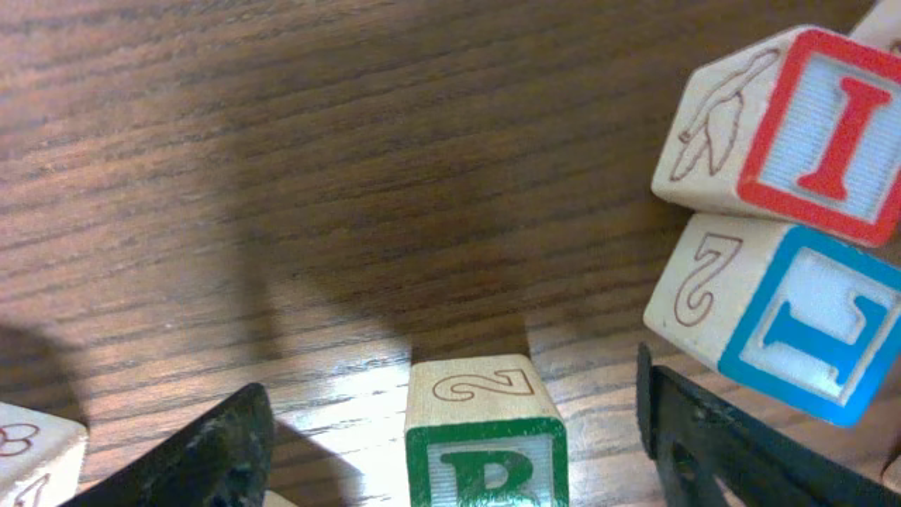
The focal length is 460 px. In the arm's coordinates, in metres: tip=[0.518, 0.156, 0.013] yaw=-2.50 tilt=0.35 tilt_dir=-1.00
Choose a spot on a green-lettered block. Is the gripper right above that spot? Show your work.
Green-lettered block: pixel (484, 409)
Spot straight below the gripper: (445, 419)
Offset right in the image ~ 0.008 m
Offset up in the image ~ 0.005 m
Image right, in the arm's axes = (cos(yaw), sin(yaw)) = (cos(-2.50), sin(-2.50)) = (-0.801, -0.598)
Image up, in the arm's axes = (-sin(yaw), cos(yaw)) = (0.598, -0.801)
Move = offset right * image right + offset up * image up = 0.008 * (-0.801, -0.598) + 0.005 * (0.598, -0.801) = (-0.003, -0.009) m
Target = tip + move = (0.518, 0.156) + (-0.003, -0.009) = (0.515, 0.147) m
Length of the move = sqrt((-0.003)**2 + (-0.009)**2) = 0.009 m
Lined up (within 0.02 m)? 0.009 < 0.02, so yes
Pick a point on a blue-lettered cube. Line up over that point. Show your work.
Blue-lettered cube: pixel (789, 317)
Spot straight below the gripper: (445, 419)
Offset right in the image ~ 0.062 m
Offset up in the image ~ 0.024 m
Image right, in the arm's axes = (cos(yaw), sin(yaw)) = (cos(-2.50), sin(-2.50)) = (-0.801, -0.598)
Image up, in the arm's axes = (-sin(yaw), cos(yaw)) = (0.598, -0.801)
Move = offset right * image right + offset up * image up = 0.062 * (-0.801, -0.598) + 0.024 * (0.598, -0.801) = (-0.035, -0.056) m
Target = tip + move = (0.518, 0.156) + (-0.035, -0.056) = (0.483, 0.100) m
Length of the move = sqrt((-0.035)**2 + (-0.056)**2) = 0.066 m
Lined up before the move (within 0.02 m)? 0.066 >= 0.02, so no
